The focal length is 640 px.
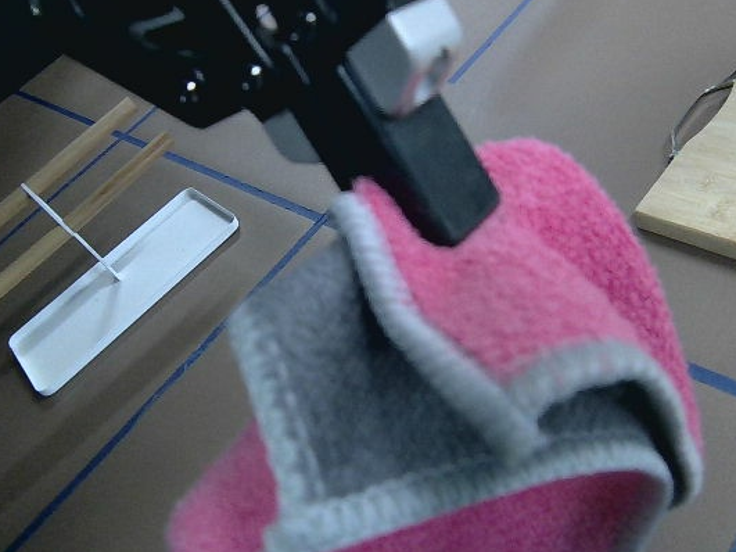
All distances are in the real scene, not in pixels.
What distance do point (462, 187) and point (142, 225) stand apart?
607 millimetres

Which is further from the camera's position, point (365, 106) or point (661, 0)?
point (661, 0)

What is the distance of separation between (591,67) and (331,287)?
1.848 ft

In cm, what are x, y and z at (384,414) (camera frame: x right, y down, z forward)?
(0.3, 2.6, 12.1)

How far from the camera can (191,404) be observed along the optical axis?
1.678 ft

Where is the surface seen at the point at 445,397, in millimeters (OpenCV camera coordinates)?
(14, 22, 117)

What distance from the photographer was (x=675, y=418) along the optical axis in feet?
0.44

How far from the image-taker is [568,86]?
597 mm

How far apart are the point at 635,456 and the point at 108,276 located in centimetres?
62.0

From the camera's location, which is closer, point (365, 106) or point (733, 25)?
point (365, 106)

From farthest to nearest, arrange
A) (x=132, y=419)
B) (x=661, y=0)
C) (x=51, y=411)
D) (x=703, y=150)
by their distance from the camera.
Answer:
(x=661, y=0) → (x=51, y=411) → (x=132, y=419) → (x=703, y=150)

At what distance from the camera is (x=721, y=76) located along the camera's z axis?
1.762ft

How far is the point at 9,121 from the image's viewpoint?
3.388 ft

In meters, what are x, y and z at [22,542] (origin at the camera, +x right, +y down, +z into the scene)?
(-0.263, 0.203, 0.484)

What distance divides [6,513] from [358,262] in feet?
1.69

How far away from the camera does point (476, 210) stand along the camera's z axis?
0.451 feet

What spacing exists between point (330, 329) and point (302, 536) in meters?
0.04

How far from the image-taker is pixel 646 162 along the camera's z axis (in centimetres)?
50.6

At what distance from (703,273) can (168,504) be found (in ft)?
1.32

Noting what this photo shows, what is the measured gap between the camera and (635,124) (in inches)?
21.15

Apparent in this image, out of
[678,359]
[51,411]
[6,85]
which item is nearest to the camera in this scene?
[678,359]

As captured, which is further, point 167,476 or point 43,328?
point 43,328

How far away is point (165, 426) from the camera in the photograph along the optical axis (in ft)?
1.66
